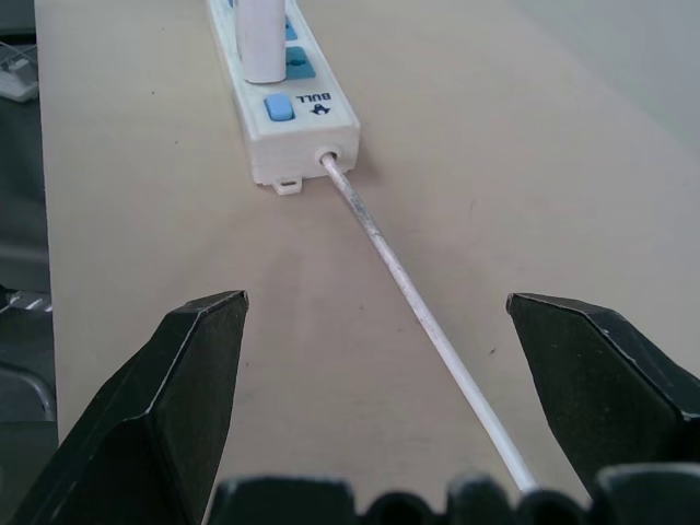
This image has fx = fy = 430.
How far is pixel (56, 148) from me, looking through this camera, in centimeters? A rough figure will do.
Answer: 24 cm
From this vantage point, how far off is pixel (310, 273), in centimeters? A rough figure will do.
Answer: 21 cm
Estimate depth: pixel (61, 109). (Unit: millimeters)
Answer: 254 mm
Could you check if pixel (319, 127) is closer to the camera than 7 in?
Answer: no
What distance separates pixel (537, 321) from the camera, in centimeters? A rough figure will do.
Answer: 9 cm
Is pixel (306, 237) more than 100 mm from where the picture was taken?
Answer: yes
